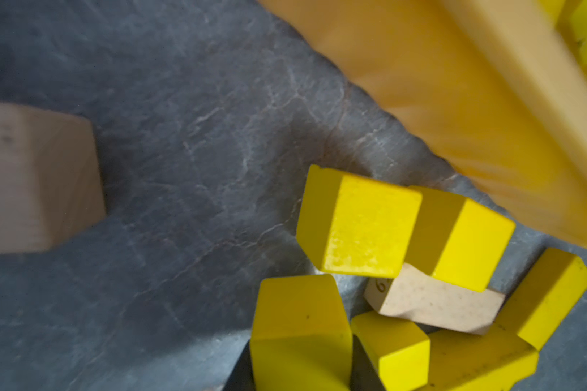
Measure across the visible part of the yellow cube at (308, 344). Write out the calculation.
Real size ≈ 3.0 cm
Edge pixels: (250, 349), (352, 341)
Apparent size = sqrt((352 - 250)^2 + (349 - 341)^2) = 102 px
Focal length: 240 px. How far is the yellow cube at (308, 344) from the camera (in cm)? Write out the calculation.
Depth = focal length * real size / apparent size = 240 * 3.0 / 102 = 7.1 cm
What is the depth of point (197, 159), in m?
0.085
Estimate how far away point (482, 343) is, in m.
0.130
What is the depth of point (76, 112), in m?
0.073
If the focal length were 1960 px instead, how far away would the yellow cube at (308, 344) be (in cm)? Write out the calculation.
Depth = focal length * real size / apparent size = 1960 * 3.0 / 102 = 57.6 cm
